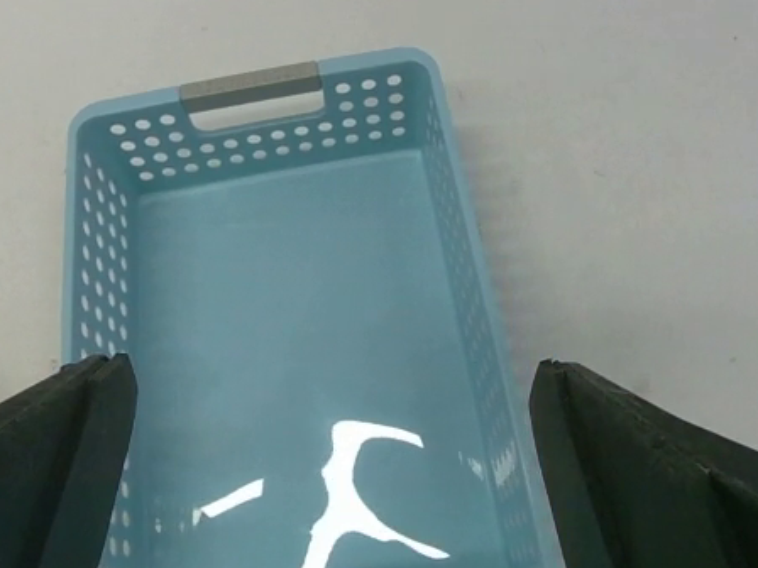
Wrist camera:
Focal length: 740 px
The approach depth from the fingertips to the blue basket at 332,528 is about 6.9 cm.
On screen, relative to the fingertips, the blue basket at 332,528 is lower.
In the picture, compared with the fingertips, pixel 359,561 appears lower.
